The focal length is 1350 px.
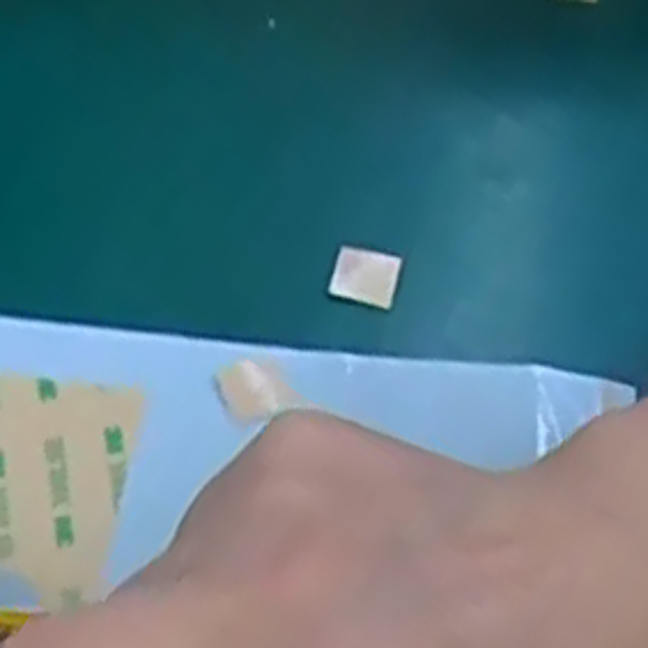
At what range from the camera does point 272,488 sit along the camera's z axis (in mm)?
228

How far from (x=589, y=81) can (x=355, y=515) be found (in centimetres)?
20.4

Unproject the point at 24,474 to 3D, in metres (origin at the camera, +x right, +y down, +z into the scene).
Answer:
(-0.066, 0.033, 0.308)

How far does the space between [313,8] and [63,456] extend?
15.0 cm

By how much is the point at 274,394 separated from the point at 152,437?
0.030 meters

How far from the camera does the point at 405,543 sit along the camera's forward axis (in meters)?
0.227

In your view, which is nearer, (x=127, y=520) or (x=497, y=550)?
(x=497, y=550)

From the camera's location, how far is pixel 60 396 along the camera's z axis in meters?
0.317

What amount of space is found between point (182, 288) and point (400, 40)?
0.097 metres

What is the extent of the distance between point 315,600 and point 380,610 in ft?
0.034

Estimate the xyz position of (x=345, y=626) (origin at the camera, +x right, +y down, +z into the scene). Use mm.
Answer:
(3, 45, 209)

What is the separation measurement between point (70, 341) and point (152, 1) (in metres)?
0.116

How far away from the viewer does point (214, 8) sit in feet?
1.260

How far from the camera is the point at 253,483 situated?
9.06 inches

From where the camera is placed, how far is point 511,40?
1.266 feet

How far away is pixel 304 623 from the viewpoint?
20.7 centimetres

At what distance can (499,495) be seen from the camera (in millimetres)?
246

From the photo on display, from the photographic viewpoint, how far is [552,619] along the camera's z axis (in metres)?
0.225

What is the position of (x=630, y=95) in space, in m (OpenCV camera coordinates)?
(0.091, -0.067, 0.392)

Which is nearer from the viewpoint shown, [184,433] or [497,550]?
[497,550]
